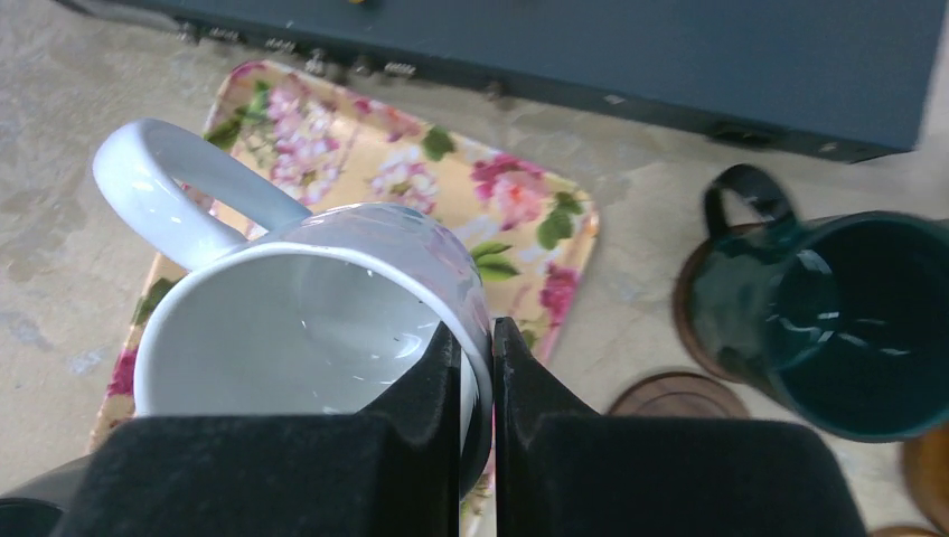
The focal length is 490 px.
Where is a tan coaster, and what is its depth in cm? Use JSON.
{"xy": [677, 394], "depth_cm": 27.0}
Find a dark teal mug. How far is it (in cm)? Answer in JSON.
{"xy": [818, 301], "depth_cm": 25.7}
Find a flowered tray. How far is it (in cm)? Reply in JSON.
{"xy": [340, 150], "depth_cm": 26.7}
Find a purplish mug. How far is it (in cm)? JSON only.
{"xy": [294, 323], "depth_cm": 16.8}
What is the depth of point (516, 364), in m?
0.102
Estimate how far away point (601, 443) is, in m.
0.033
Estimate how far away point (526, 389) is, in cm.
8.9
